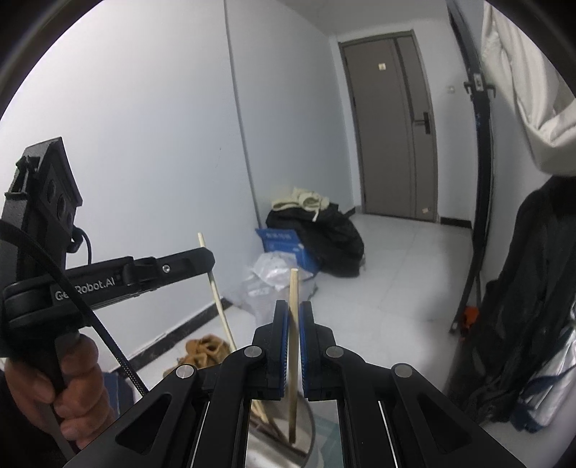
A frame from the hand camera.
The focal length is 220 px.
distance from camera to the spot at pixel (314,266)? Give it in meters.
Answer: 1.32
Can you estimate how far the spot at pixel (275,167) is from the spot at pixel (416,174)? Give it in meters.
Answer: 1.43
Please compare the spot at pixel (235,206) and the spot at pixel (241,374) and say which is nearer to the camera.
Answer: spot at pixel (241,374)
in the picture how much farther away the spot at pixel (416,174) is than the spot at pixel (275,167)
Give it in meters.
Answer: 0.50
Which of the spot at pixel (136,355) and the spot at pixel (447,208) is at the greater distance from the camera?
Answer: spot at pixel (447,208)
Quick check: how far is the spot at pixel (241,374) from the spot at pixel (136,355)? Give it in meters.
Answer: 1.13
